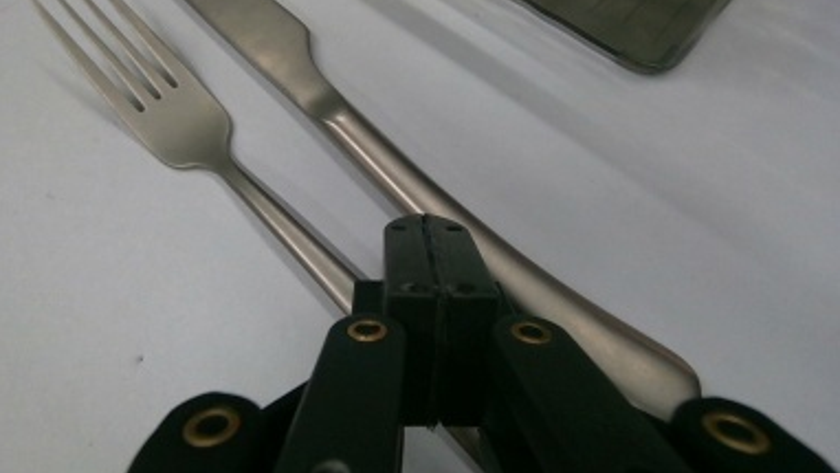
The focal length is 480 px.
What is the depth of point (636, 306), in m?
0.108
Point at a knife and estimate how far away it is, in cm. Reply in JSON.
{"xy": [264, 34], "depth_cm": 14.2}
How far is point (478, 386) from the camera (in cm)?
7.6
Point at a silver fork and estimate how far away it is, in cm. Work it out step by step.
Location: (170, 113)
Edge pixels: (170, 166), (226, 113)
Size in pixels = sqrt((226 - 170)^2 + (166 - 113)^2) = 77 px
True size: about 2.1 cm
Distance from the camera = focal length * true size / size in pixels = 480 * 2.1 / 77 = 13.1 cm
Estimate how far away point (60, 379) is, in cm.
11.0
